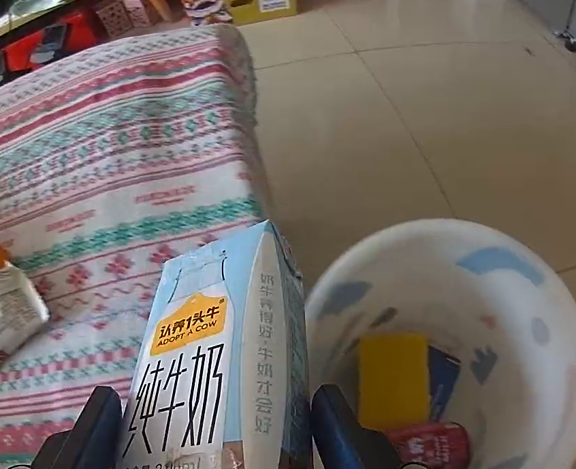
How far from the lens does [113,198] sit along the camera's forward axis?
26.7 cm

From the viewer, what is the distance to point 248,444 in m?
0.084

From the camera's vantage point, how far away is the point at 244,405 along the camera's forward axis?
92 mm

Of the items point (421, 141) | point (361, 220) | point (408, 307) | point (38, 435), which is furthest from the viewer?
point (421, 141)

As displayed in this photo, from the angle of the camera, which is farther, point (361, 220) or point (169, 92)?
point (361, 220)

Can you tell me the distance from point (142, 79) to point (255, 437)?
1.110ft

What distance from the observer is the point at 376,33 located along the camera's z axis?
904 millimetres

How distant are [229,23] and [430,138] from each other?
1.872 feet

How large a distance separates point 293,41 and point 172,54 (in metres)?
0.610

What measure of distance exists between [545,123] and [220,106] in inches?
28.56

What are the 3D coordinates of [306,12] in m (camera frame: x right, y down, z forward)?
(0.066, -0.571, 0.975)

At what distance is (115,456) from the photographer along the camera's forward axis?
91mm

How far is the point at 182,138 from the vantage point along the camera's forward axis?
30.2 cm

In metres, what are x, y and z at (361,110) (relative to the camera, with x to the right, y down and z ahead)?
(0.142, -0.231, 0.755)

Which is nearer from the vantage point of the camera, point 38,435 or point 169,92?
point 38,435

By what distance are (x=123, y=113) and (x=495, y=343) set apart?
354 millimetres

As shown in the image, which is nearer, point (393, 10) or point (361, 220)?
point (361, 220)

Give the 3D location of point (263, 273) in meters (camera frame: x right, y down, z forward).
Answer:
(-0.008, 0.012, 0.132)

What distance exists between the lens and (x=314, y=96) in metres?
0.784

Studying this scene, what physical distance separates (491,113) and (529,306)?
24.54 inches

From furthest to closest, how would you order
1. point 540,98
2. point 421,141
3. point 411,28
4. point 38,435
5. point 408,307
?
point 411,28 → point 540,98 → point 421,141 → point 408,307 → point 38,435

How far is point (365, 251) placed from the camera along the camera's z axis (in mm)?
246

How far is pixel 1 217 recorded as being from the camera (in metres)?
0.272
